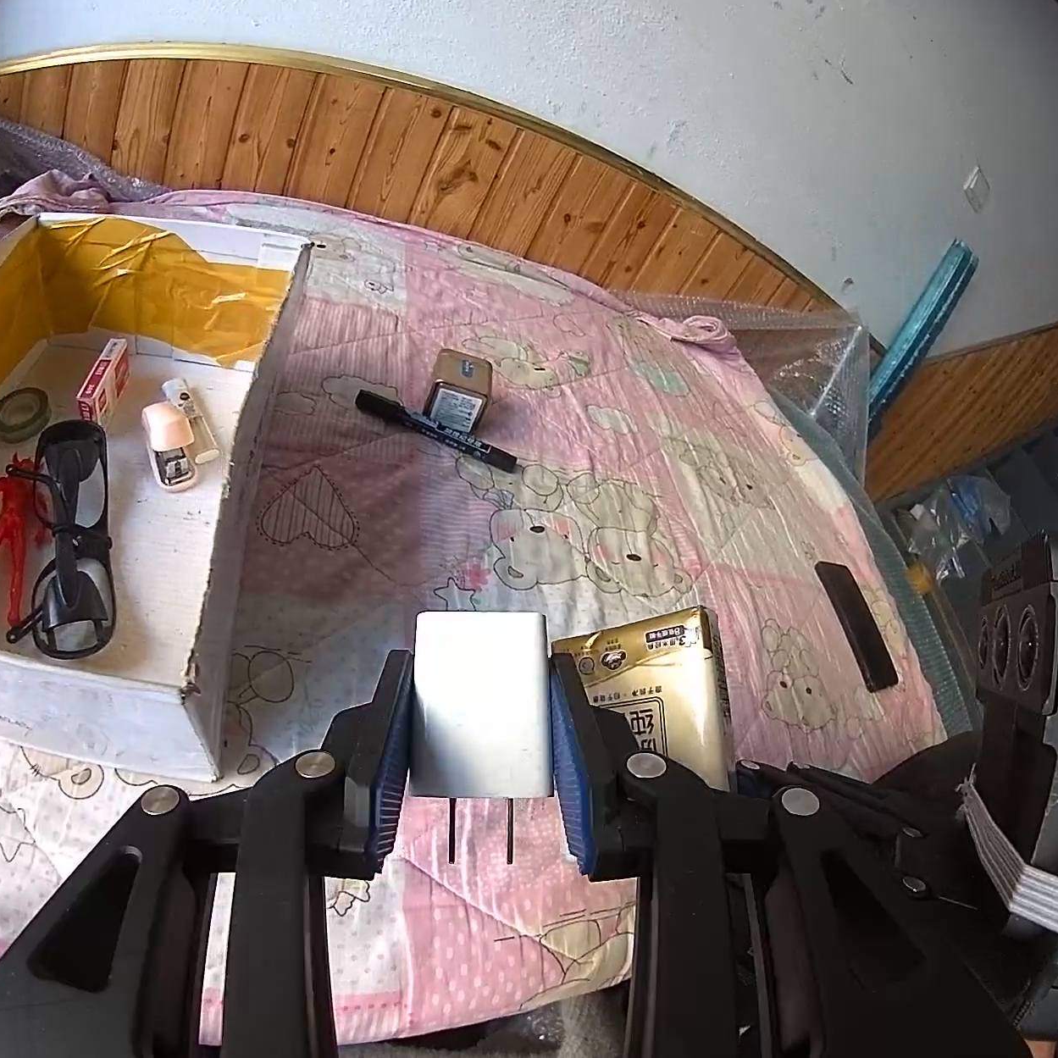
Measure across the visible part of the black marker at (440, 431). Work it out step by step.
Real size ≈ 13.7 cm
Endpoints: (355, 397), (516, 463)
Size in pixels = √((516 − 355)² + (463 − 397)²) = 174 px
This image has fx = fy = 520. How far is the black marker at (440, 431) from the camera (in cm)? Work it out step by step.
Depth = focal length × real size / size in pixels = 520 × 13.7 / 174 = 40.9 cm
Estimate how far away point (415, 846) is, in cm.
21.5
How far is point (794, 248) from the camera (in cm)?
70.4
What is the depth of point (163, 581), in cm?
24.7
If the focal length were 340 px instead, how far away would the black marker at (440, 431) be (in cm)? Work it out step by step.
Depth = focal length × real size / size in pixels = 340 × 13.7 / 174 = 26.8 cm
